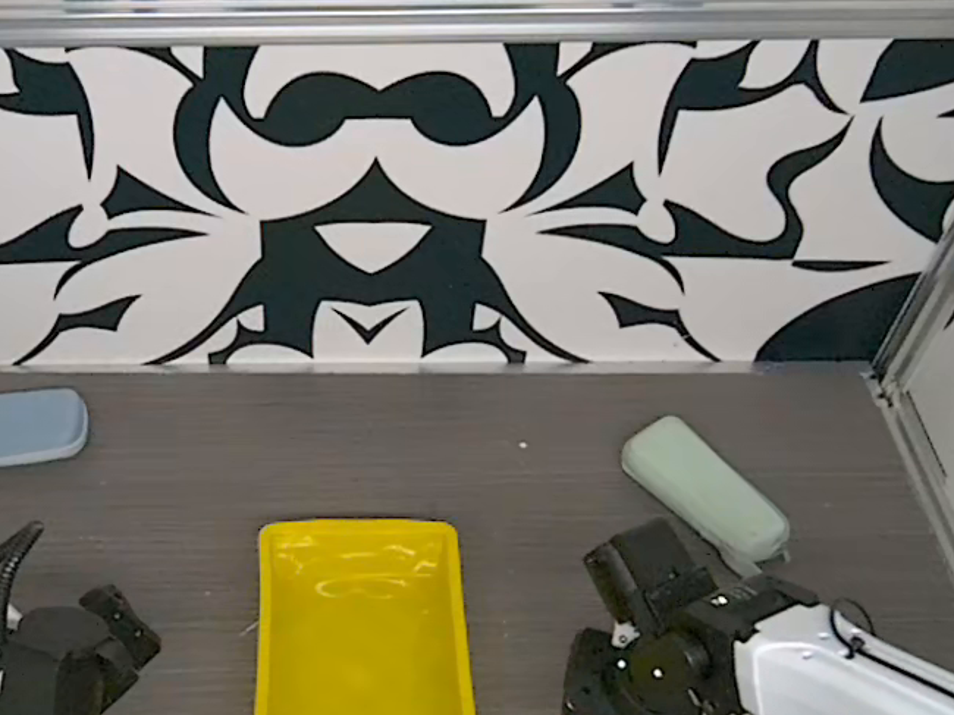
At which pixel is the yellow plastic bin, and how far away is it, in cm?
(364, 684), 99.3 cm
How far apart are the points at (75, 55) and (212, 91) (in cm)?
12.5
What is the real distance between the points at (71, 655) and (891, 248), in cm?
94.9
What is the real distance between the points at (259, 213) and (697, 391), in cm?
53.7
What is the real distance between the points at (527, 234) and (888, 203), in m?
0.363
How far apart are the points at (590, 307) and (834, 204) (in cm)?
25.9
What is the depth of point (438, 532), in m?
1.013
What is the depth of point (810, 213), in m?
1.122
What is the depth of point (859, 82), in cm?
102.4
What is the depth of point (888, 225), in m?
1.146
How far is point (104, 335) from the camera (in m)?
1.245
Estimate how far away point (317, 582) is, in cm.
108.1
